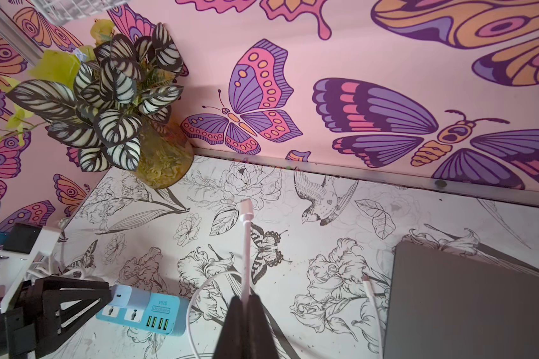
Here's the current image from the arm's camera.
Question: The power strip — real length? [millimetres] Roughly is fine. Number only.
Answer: 109

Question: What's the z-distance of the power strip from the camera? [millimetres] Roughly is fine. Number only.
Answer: 337

